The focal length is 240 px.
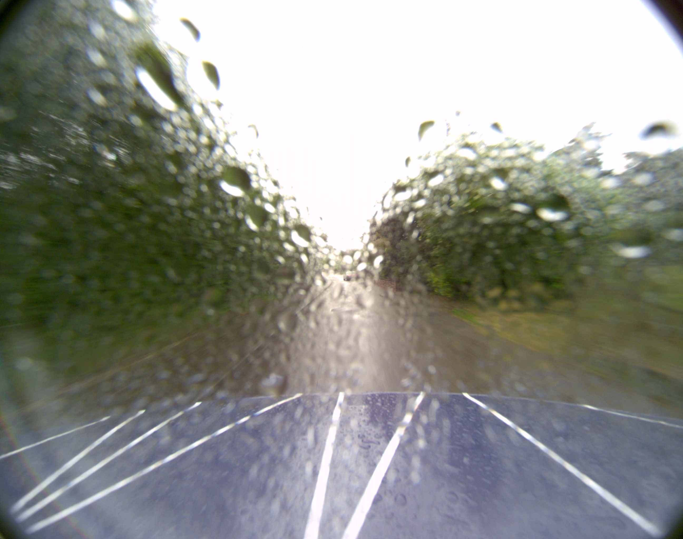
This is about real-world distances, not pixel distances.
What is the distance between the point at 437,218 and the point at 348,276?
3134cm

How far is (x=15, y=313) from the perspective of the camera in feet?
8.79

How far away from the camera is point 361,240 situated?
38.8 meters

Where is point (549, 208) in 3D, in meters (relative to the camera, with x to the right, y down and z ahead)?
(5.26, -1.63, 6.12)

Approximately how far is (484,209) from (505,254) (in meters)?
2.25

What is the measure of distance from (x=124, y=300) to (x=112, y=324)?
0.45 metres

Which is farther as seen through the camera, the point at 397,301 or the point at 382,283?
the point at 382,283

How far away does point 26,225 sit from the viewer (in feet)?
9.92

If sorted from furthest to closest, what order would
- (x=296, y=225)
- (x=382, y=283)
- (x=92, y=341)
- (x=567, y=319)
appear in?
(x=382, y=283)
(x=296, y=225)
(x=567, y=319)
(x=92, y=341)

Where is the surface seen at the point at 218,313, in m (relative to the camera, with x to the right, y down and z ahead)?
(-3.79, 1.25, 7.33)

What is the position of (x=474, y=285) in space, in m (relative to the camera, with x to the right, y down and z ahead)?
(4.28, 0.43, 7.82)

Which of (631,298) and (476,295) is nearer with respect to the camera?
(631,298)

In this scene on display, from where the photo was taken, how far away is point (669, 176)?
16.0 m

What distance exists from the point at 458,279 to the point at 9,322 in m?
9.88

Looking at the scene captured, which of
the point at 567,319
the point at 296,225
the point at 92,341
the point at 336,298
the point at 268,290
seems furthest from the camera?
the point at 296,225

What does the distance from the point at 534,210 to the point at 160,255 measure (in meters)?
9.06

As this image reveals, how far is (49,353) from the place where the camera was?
3.21 metres

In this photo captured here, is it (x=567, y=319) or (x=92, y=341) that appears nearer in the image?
(x=92, y=341)

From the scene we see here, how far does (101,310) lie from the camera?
3769 millimetres

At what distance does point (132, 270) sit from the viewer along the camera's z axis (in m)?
4.25

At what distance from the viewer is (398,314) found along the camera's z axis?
8864 mm

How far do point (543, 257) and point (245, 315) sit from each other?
28.4 feet

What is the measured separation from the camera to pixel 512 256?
269 inches
